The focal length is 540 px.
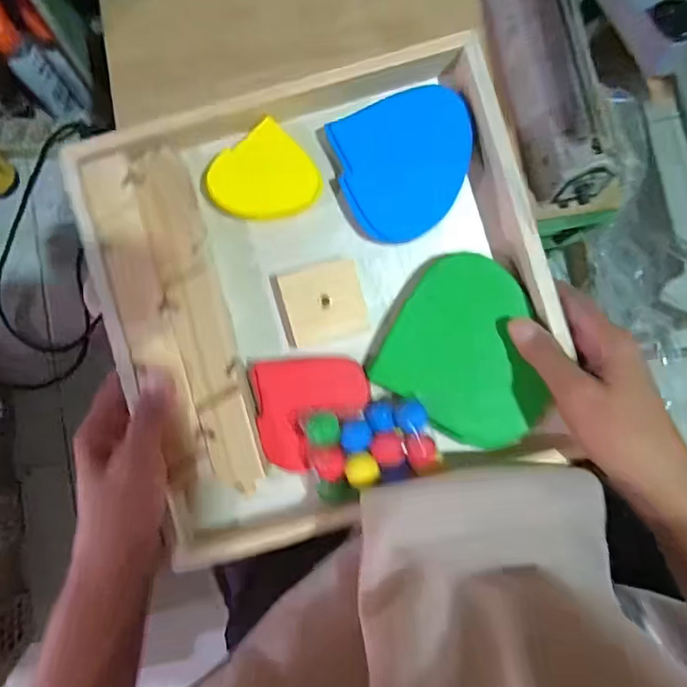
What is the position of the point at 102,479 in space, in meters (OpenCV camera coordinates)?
(-0.135, 0.076, 0.300)

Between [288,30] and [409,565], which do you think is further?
[288,30]

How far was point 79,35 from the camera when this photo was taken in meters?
0.849

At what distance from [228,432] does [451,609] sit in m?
0.159

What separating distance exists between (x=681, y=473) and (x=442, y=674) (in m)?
0.164

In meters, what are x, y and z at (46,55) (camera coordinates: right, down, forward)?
(-0.475, -0.460, 0.857)

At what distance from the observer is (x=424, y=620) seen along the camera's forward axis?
237 mm

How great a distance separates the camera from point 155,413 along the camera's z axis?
315 millimetres

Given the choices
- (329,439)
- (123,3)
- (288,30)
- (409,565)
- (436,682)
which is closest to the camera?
(436,682)

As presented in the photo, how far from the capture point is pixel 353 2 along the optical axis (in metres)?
0.712

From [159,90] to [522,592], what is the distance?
72.3 cm

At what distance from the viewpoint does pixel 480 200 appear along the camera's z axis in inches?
14.11

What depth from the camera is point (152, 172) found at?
0.333 meters

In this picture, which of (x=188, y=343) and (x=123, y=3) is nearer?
(x=188, y=343)

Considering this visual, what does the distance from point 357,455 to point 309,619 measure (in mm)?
93

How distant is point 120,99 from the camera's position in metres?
0.690

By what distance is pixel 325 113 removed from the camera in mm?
365

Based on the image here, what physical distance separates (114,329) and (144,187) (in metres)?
0.090

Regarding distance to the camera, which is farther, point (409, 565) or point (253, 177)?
point (253, 177)

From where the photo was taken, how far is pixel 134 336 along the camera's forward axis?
1.075 ft

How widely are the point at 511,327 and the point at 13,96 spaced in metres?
0.995

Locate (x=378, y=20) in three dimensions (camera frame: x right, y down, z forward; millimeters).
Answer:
(47, -436, 725)

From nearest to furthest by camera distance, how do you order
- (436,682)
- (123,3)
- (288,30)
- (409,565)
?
(436,682) < (409,565) < (123,3) < (288,30)
